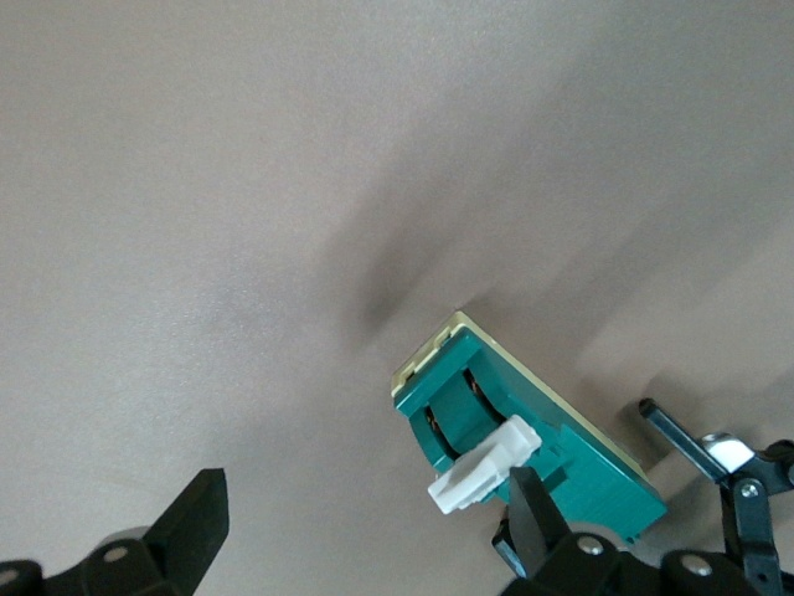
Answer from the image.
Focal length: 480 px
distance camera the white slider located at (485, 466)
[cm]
approximately 15.8 cm

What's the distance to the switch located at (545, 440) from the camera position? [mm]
approximately 172 mm

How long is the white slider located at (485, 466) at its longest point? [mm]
approximately 43 mm

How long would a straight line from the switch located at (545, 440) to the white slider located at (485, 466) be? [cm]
approximately 2.8 cm

